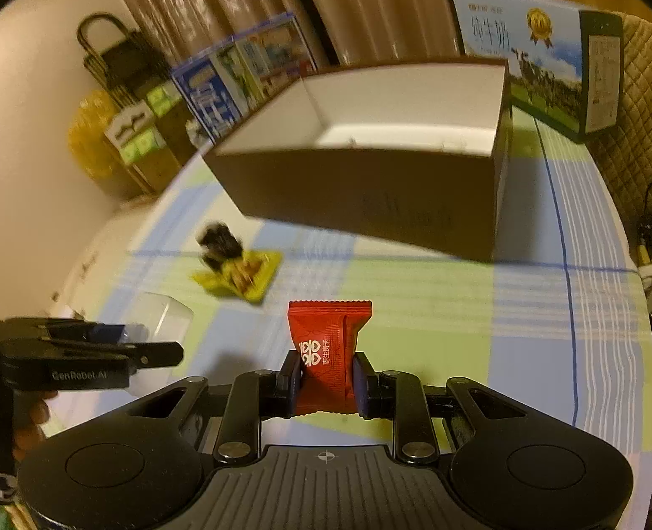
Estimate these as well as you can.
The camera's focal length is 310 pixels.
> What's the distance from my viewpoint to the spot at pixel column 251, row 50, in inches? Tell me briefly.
Looking through the camera, the spot at pixel column 251, row 50 is about 19.8 in away.
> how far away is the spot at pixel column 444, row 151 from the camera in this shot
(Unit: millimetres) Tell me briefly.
The distance between the lens and the spot at pixel column 444, row 151 is 199 mm.
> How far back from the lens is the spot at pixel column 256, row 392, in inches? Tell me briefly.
The spot at pixel column 256, row 392 has a depth from the camera of 3.2 in.
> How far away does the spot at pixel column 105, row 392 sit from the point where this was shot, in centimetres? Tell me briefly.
Looking through the camera, the spot at pixel column 105, row 392 is about 33.5 cm away.
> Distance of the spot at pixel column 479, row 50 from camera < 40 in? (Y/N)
Y
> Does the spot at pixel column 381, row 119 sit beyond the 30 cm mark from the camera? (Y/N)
Y
